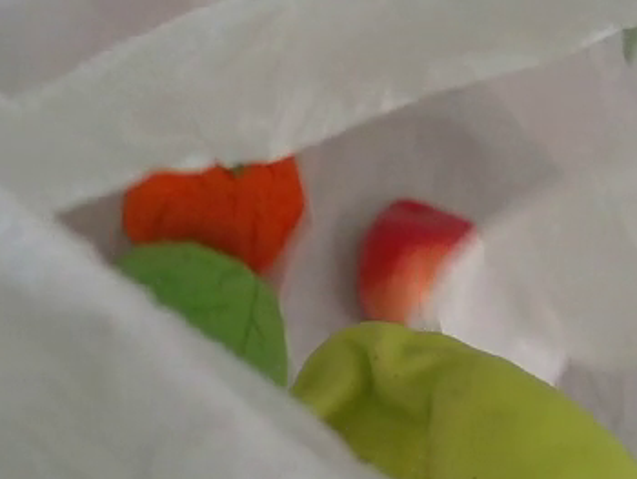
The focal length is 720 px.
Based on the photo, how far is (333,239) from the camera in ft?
0.973

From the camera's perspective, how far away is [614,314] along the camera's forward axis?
0.267 m

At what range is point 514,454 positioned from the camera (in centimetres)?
7.5

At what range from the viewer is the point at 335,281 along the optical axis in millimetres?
288

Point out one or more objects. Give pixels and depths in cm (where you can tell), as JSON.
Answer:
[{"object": "yellow-green fruit", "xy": [508, 463], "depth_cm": 7.5}, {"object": "red-orange fruit", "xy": [212, 208], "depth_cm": 24.4}, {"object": "red strawberry", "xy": [408, 257]}, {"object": "green leaf", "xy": [212, 295]}]

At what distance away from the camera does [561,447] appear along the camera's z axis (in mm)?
77

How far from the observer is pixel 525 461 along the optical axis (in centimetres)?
7.5

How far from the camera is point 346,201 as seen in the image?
30.6cm
